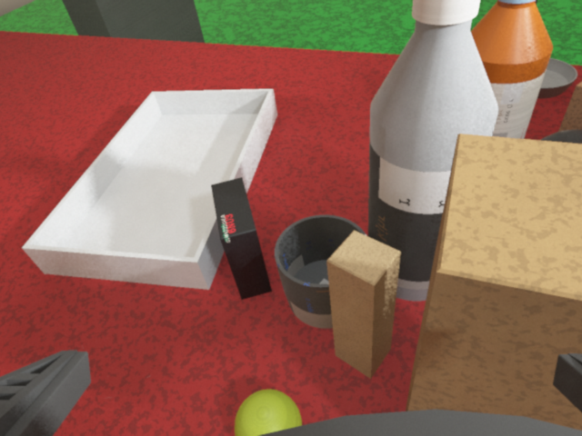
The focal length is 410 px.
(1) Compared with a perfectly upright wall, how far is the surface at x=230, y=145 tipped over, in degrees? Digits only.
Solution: 90
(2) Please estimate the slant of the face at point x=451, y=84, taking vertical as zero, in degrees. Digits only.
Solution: 27
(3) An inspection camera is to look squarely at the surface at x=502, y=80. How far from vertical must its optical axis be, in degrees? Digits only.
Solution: 89
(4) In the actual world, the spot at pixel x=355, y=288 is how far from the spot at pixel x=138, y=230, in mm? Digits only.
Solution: 261
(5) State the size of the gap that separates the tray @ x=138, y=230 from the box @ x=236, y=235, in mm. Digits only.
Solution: 5
